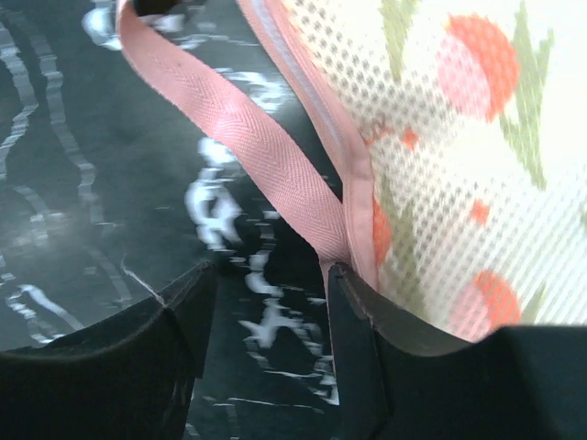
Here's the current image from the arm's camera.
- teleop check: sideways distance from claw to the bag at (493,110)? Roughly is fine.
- Right by 3 inches
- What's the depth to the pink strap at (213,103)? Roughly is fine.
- About 5 inches
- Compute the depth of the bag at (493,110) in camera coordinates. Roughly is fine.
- About 5 inches
